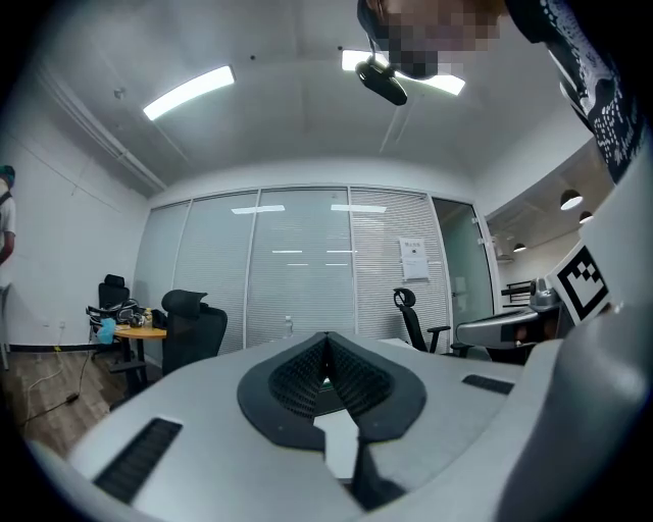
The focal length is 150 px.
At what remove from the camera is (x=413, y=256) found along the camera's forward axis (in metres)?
1.533

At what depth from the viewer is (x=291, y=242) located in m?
1.585

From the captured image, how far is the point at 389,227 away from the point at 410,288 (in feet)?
2.268

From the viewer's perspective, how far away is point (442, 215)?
1.991 metres

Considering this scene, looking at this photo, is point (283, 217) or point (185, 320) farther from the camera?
point (283, 217)

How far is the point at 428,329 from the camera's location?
126.3cm

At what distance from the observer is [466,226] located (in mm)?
1807

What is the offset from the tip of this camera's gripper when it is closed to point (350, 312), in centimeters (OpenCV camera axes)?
(24.3, 43.9, 130.3)

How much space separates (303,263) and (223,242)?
3.213 feet

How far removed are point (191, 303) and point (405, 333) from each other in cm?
174.2

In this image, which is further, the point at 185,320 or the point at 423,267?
the point at 423,267

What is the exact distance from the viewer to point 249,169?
72.91 inches

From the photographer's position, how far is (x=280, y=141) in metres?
1.954

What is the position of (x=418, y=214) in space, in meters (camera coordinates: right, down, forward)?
(1.154, -0.566, 1.664)

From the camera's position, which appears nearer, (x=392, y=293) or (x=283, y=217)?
(x=392, y=293)

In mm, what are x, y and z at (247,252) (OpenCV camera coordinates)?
(-824, -93, 1557)

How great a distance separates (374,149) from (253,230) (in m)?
2.010

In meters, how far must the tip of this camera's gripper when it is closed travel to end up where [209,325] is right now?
0.928

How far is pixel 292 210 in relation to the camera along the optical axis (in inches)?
66.03

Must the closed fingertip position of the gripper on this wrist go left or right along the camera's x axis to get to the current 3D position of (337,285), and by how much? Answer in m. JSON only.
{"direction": "right", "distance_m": 0.119}

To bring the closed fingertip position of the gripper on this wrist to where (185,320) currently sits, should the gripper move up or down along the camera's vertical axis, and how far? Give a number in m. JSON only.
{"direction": "down", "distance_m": 0.306}

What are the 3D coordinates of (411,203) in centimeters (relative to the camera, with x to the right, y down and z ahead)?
(109.1, -71.9, 170.4)

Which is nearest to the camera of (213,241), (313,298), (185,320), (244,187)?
(185,320)

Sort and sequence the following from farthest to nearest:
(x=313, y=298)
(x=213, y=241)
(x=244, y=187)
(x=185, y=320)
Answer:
(x=244, y=187)
(x=213, y=241)
(x=313, y=298)
(x=185, y=320)

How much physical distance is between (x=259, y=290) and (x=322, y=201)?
1190mm

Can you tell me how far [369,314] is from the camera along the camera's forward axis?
1.405 metres

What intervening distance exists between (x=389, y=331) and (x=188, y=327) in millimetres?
1611
